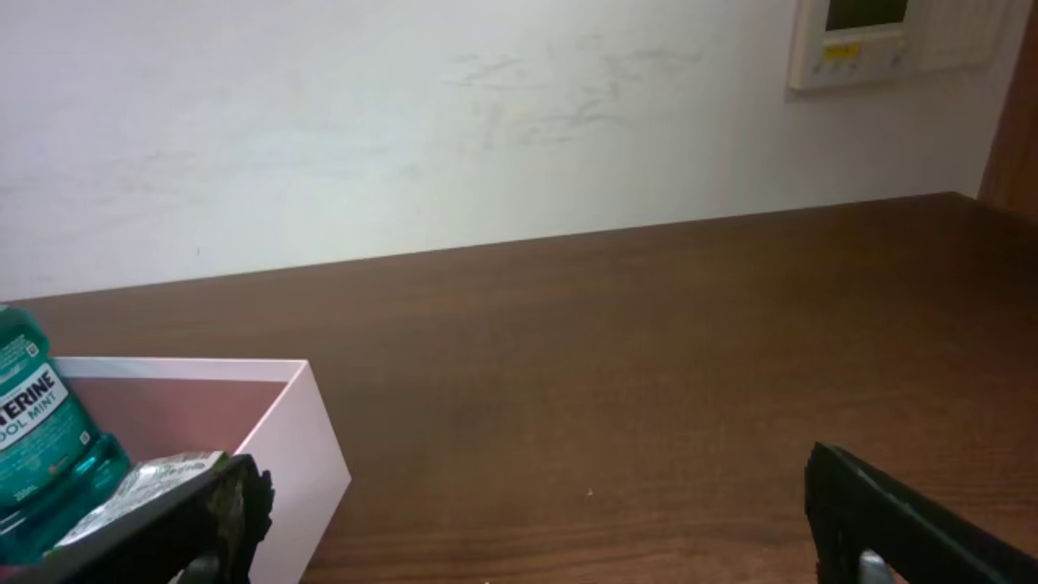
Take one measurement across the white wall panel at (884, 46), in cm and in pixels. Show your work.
True size ~ 22.1 cm
Edges: (792, 46), (995, 46)
Size in pixels = 995 - 792 = 203 px
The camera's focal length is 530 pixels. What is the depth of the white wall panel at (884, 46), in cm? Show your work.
Distance from the camera = focal length * true size / size in pixels = 530 * 22.1 / 203 = 57.7 cm
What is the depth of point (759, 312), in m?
0.45
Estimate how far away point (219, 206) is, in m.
0.59
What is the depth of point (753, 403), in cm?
35.1
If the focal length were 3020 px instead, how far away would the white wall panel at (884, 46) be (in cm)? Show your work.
Distance from the camera = focal length * true size / size in pixels = 3020 * 22.1 / 203 = 328.8 cm
